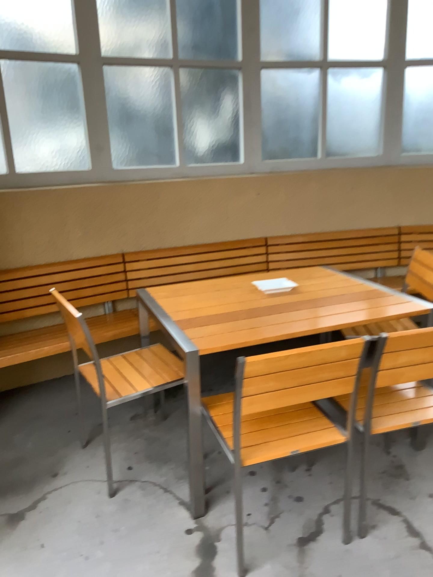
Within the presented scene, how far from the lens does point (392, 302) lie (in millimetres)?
2213

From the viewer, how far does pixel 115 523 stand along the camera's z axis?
1.92 meters

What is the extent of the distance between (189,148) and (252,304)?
1.69 m

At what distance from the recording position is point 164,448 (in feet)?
7.77

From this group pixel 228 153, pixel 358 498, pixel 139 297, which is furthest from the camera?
pixel 228 153

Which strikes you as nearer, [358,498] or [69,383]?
[358,498]

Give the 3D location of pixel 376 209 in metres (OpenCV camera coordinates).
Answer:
(1.26, -0.57, 3.74)

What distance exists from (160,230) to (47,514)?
6.27 ft

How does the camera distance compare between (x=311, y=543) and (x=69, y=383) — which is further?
(x=69, y=383)

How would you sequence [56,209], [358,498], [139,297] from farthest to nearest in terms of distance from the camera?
[56,209] → [139,297] → [358,498]

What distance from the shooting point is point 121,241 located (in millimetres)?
3215

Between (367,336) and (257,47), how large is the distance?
2520 mm

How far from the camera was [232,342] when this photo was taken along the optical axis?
1.78 metres

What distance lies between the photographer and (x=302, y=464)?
87.8 inches

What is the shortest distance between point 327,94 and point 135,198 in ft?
5.53

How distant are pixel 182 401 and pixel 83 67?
2.16m

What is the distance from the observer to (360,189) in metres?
3.69

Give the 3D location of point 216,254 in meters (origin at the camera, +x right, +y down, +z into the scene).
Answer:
(0.01, -0.20, 3.43)

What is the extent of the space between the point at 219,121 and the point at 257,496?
254cm

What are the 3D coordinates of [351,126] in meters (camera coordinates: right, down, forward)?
(1.06, -1.22, 3.72)

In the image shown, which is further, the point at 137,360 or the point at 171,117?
the point at 171,117

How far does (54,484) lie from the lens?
2.13 meters

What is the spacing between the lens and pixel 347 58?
357cm
